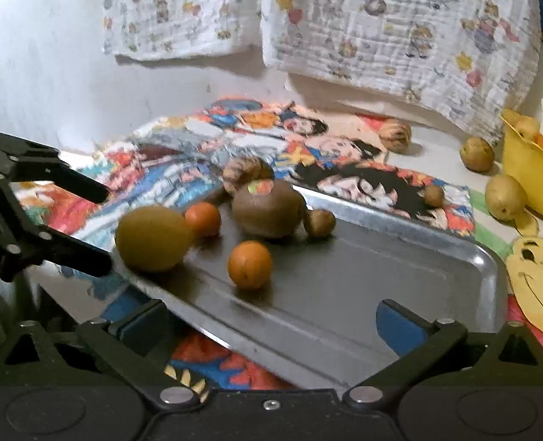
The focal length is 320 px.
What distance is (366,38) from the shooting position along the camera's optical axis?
0.448 metres

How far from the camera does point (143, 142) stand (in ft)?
1.506

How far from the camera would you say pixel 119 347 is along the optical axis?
7.1cm

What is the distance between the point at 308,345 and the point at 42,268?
0.252 meters

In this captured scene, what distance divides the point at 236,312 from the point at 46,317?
0.522 feet

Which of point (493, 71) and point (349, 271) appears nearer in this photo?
point (349, 271)

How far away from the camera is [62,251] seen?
0.514 ft

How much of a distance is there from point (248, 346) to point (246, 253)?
7.1 centimetres

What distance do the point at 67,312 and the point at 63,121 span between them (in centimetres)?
114.1

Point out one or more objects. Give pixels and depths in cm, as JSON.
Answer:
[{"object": "tray", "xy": [480, 268], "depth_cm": 24.3}]

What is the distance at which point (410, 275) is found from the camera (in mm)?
251

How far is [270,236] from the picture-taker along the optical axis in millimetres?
283

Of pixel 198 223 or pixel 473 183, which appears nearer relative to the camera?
pixel 198 223

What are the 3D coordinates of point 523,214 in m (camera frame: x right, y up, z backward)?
(0.334, 0.009, -0.333)

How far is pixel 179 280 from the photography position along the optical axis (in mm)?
250

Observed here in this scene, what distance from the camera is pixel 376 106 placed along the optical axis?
51.5cm

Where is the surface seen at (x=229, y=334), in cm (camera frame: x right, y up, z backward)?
(-2.5, -6.8, -18.4)

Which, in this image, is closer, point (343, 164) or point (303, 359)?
point (303, 359)
